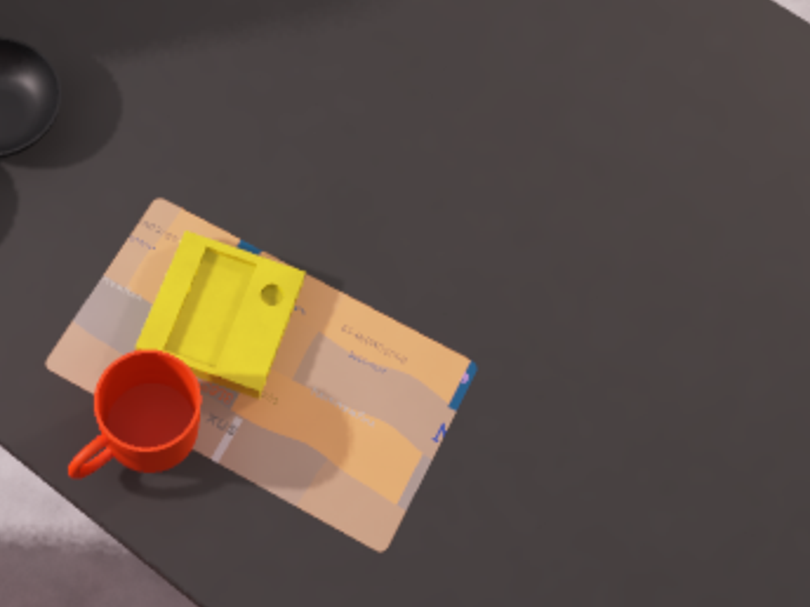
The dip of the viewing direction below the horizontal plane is 66°.
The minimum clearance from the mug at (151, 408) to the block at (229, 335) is 1.4cm.
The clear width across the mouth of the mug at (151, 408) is 8.3cm.
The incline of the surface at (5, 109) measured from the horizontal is 0°.
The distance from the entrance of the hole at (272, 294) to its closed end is 0.9cm.
